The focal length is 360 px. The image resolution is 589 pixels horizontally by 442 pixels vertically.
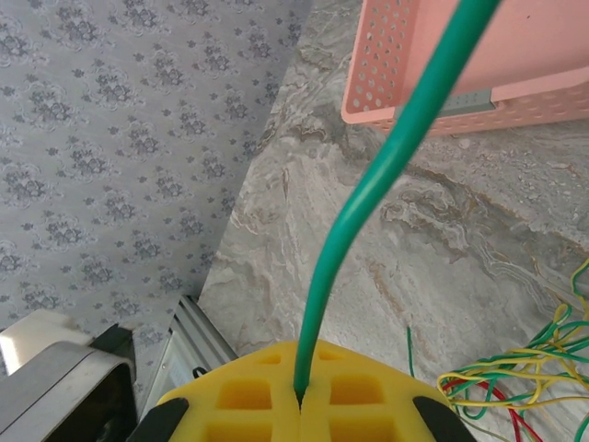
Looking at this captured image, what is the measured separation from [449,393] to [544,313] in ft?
0.315

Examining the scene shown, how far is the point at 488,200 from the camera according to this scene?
1.039 ft

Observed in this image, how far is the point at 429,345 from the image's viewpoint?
326mm

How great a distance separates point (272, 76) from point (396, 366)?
54.5 cm

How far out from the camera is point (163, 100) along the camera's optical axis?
0.573 metres

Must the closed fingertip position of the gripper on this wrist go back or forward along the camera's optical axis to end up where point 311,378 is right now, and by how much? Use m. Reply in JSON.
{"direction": "back", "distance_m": 0.023}

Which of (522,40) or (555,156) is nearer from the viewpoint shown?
(555,156)

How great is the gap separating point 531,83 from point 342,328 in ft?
0.942

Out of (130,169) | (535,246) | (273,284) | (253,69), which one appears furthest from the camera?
(253,69)

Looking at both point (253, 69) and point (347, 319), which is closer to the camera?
point (347, 319)

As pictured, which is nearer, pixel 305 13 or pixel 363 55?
pixel 363 55

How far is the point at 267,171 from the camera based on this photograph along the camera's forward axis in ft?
1.902

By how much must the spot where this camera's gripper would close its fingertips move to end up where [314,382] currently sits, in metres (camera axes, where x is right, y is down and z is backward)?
(0.003, -0.004, 0.024)

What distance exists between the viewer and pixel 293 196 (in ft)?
1.699

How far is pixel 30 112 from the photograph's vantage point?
1.570 feet

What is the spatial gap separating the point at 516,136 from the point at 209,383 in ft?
1.103

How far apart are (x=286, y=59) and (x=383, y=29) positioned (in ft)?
1.079

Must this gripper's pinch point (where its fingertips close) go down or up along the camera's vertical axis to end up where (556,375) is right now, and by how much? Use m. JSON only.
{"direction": "down", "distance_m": 0.072}

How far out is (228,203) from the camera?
701mm

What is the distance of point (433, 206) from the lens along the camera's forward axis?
0.355m

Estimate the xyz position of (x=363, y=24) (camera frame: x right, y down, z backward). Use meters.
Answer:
(0.069, -0.202, -0.365)

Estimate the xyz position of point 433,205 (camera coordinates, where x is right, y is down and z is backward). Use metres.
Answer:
(0.136, -0.015, -0.355)

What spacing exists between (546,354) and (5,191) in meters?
0.628

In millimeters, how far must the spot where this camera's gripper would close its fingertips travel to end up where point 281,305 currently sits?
399

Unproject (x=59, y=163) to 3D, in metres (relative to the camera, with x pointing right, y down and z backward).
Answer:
(-0.342, -0.084, -0.515)

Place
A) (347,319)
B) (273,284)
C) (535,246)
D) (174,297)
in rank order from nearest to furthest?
1. (535,246)
2. (347,319)
3. (273,284)
4. (174,297)

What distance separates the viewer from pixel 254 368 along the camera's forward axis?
7.5 centimetres
